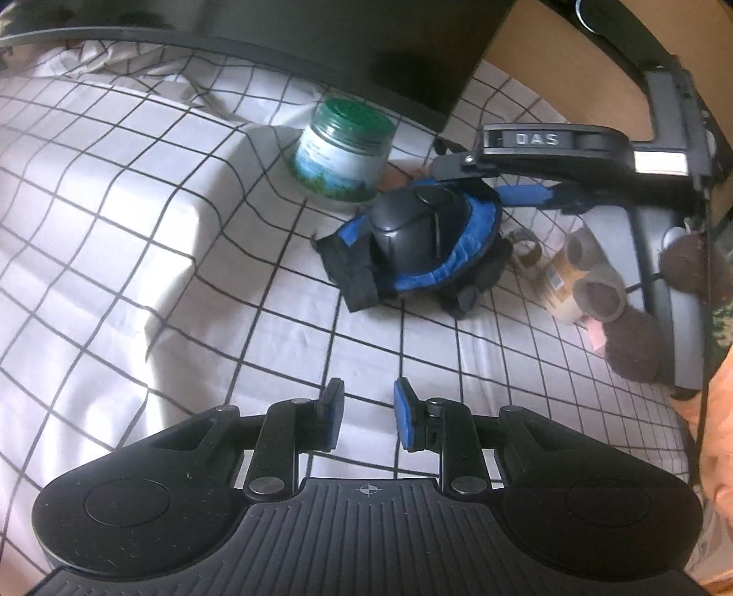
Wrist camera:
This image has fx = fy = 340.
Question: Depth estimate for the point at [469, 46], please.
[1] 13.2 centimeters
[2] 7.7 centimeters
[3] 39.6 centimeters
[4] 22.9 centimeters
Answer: 4

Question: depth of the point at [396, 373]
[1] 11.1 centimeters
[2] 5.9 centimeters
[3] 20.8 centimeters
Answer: 3

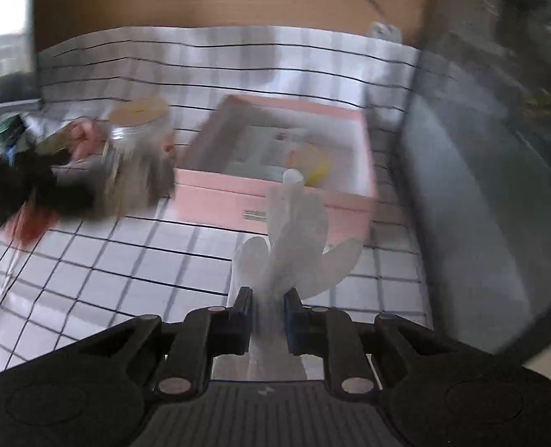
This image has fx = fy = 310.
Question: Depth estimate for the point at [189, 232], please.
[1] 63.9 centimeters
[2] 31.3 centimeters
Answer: 2

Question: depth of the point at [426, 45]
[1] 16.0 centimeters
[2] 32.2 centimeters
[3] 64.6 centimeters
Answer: 2

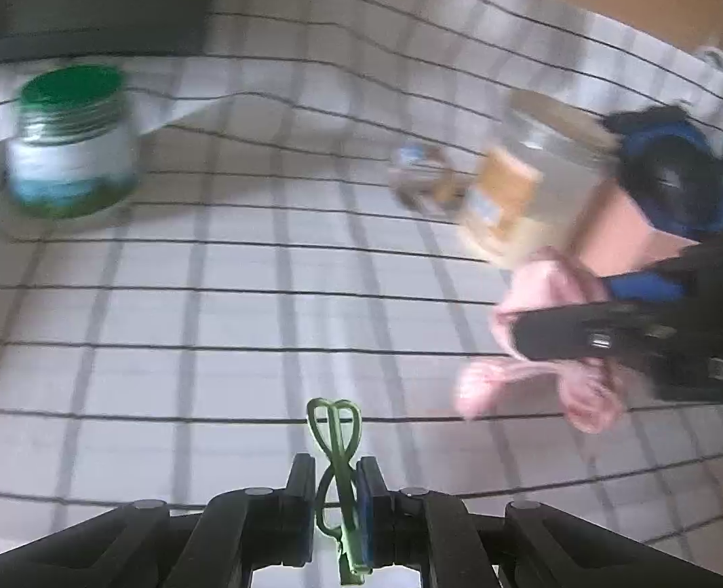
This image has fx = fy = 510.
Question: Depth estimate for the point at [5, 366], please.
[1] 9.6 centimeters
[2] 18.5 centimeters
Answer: 2

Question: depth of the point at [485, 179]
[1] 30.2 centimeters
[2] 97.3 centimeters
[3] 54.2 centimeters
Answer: 1

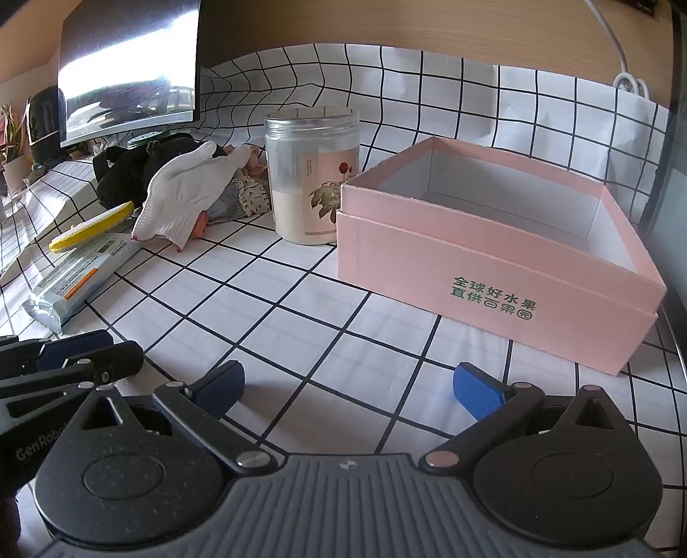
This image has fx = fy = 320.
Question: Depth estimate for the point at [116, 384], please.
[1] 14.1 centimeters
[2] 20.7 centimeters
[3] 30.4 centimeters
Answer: 1

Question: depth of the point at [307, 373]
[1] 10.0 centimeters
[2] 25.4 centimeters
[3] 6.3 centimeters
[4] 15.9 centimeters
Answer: 4

